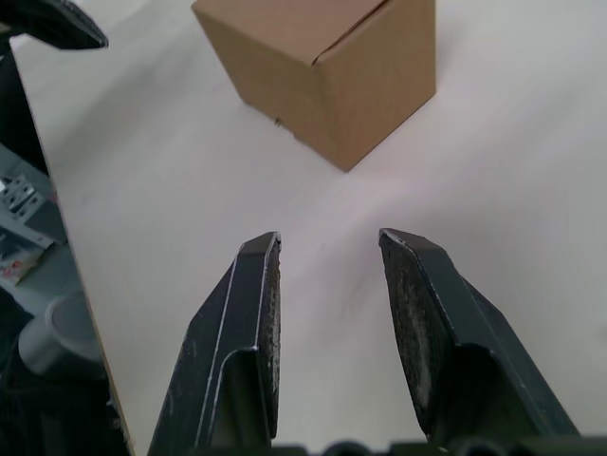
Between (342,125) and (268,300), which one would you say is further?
(342,125)

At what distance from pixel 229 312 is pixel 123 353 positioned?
157 mm

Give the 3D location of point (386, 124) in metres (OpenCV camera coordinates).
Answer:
(0.041, -0.051, 0.186)

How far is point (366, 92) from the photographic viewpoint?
0.16 m

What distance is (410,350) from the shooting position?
3.03 inches

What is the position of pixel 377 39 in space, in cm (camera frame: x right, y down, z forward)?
(3.0, -7.5, 14.8)

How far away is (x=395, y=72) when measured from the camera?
16.6cm

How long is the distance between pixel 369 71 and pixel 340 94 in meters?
0.02

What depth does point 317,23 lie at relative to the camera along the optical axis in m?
0.15

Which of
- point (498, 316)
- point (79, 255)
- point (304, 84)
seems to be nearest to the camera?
point (498, 316)

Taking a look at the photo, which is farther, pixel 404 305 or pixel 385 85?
pixel 385 85

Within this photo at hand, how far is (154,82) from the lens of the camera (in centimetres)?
29.9

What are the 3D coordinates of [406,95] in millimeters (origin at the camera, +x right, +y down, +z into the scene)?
(50, -64, 180)

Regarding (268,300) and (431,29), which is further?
(431,29)

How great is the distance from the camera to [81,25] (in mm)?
219

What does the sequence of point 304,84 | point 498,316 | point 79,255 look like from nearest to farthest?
1. point 498,316
2. point 304,84
3. point 79,255

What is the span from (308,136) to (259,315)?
147 mm

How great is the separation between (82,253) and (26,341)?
16.1 cm

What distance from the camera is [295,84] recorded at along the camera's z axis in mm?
162

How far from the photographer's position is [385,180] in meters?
0.18

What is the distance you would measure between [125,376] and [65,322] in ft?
0.67

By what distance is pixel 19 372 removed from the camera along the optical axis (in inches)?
12.27
